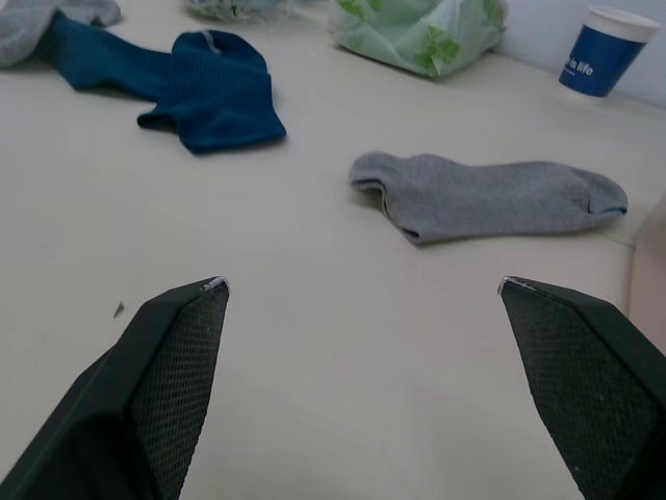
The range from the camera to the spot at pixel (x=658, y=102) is 0.55 m.
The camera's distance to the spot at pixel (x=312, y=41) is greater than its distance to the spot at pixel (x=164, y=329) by 0.41 m.
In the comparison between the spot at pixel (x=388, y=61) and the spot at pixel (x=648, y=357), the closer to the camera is the spot at pixel (x=648, y=357).
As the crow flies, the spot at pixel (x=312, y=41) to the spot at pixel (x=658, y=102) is 0.48 m.
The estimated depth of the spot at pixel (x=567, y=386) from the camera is 0.08 m.
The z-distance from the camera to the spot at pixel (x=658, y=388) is 0.06 m.
